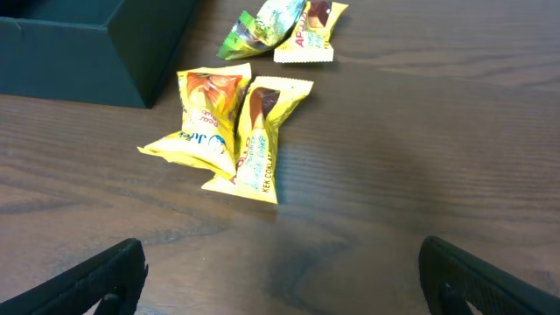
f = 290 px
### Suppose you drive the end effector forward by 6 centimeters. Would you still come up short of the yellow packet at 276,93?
Yes

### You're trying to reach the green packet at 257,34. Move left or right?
Left

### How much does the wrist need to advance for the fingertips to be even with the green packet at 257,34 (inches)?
8.2 inches

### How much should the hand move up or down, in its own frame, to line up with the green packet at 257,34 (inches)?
Up 2.6 inches

